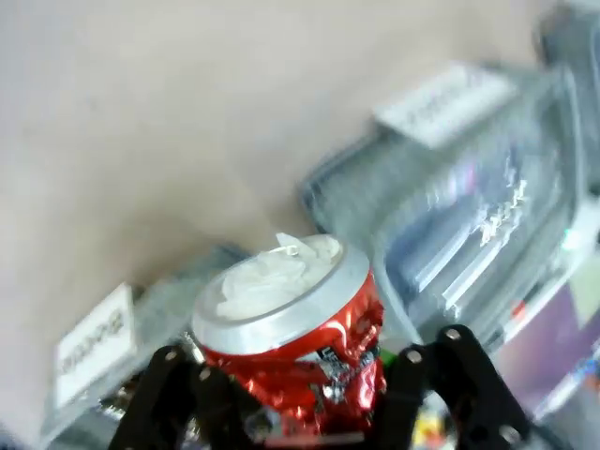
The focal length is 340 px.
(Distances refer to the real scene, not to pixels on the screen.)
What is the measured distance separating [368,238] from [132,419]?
0.519 feet

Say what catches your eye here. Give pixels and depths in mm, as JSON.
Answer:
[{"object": "red can", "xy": [292, 328], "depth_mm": 86}]

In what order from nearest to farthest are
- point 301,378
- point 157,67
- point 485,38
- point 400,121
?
point 301,378 → point 157,67 → point 400,121 → point 485,38

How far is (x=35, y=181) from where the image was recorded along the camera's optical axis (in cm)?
20.8

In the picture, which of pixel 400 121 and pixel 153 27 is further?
pixel 400 121

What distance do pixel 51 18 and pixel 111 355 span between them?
26.2 centimetres

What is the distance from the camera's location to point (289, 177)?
27.9 cm

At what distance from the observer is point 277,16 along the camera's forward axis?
0.229 metres

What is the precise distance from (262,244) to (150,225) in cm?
9.6

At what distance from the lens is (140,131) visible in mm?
228

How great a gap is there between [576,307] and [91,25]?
1095mm

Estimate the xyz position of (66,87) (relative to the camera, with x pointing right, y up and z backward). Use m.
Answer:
(-0.175, 0.107, -0.195)

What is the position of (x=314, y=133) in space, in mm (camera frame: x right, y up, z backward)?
(11, 80, -273)

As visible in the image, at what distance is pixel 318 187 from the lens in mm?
274

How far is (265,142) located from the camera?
0.862 feet

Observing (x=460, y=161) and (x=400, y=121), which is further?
(x=400, y=121)

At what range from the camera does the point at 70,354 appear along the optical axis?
0.234m

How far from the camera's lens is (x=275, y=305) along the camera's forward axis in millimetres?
90
